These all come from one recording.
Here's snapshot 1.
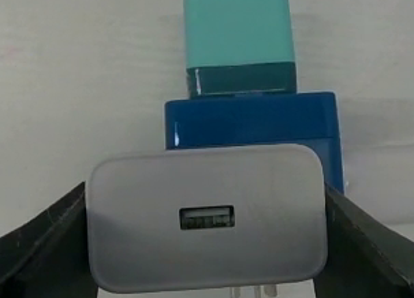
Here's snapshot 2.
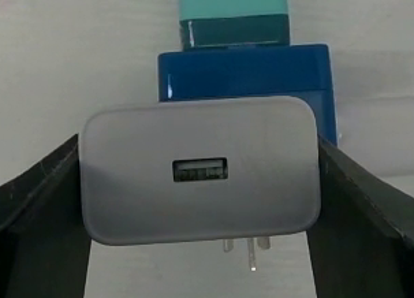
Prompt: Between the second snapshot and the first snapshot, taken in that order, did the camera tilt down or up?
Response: Up

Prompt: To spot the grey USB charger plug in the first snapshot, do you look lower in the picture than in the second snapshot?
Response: Yes

